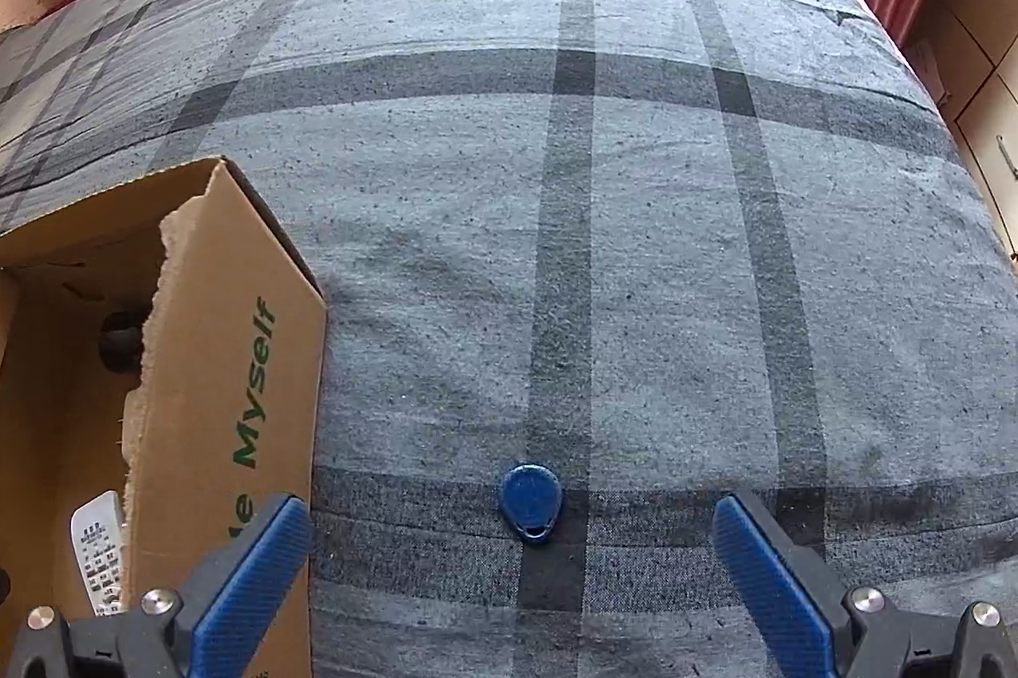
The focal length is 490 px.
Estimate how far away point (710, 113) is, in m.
0.281
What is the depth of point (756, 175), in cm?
26.0
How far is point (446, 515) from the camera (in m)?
0.204
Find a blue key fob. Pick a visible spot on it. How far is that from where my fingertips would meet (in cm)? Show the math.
Where the fingertips would meet: at (519, 489), depth ~ 12.9 cm
Blue key fob: at (530, 497), depth ~ 20.1 cm
Ahead = object depth - fingertip depth = 20.1 - 12.9 = 7.2 cm
Right of the fingertips ~ 0.5 cm
Down from the fingertips ~ 2.4 cm
Distance = sqrt(ahead**2 + right**2 + down**2) = sqrt(7.2**2 + 0.5**2 + 2.4**2) = 7.6 cm
